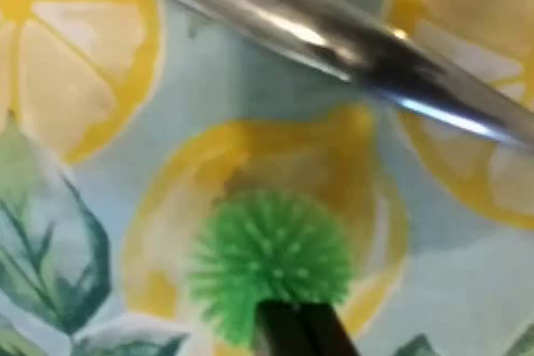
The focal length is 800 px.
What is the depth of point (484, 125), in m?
0.176
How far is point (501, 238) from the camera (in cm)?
19.1
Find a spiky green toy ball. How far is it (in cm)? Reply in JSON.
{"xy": [271, 249], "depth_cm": 19.0}
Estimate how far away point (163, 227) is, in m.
0.201
